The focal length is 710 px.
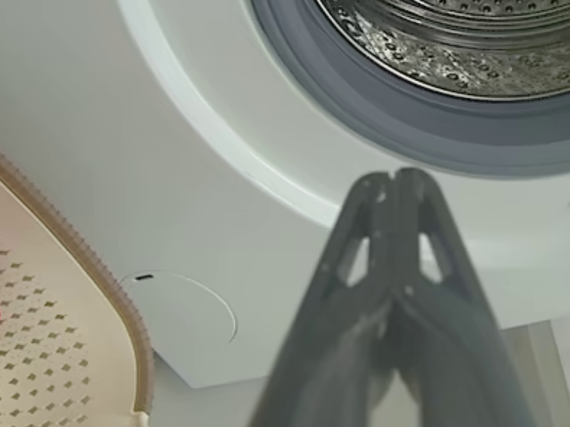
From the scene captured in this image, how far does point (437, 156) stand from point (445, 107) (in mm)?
46

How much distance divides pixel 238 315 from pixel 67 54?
279 mm

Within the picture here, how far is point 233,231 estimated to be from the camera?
602mm

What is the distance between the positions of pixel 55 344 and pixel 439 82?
0.36 metres

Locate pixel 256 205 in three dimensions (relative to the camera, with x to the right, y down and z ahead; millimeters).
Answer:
(-22, -7, 575)

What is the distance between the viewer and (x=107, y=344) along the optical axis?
0.57 meters

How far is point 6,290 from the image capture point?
0.57 metres

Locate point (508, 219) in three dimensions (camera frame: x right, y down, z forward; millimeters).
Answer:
(175, 6, 543)

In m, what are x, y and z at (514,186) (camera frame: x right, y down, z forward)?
(0.174, -0.019, 0.524)

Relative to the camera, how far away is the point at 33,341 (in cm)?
58.6

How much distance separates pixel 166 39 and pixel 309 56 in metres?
0.10

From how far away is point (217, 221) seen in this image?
23.51 inches

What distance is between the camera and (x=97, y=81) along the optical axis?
530mm

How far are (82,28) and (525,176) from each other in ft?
1.09

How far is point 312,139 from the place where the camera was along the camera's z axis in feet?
1.76

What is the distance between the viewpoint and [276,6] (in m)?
0.47

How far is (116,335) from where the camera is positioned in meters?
0.56
